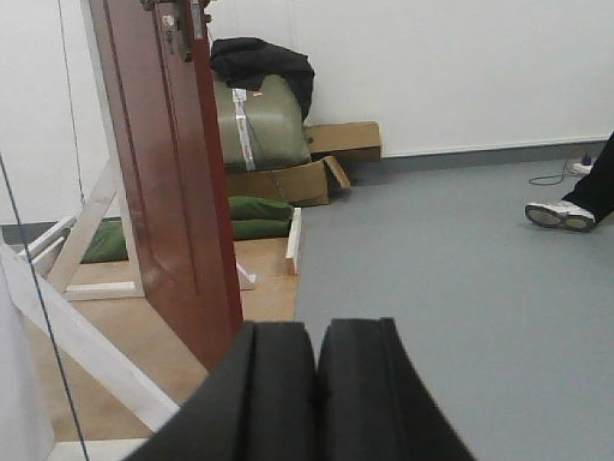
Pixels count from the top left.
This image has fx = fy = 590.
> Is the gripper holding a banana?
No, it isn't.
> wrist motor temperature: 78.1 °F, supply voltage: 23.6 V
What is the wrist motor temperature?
78.1 °F
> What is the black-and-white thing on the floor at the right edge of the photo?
A shoe on someone's foot
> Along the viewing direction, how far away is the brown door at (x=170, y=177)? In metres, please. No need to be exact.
1.6
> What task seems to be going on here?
The gripper seems to be facing a door mounted on a wooden stand, perhaps to open or close it.
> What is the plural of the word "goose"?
Geese
